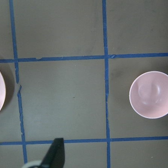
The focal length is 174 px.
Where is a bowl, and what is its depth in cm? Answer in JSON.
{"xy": [153, 94], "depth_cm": 47.5}
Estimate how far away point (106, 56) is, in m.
0.463
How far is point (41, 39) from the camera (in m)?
0.456
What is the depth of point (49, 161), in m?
0.111
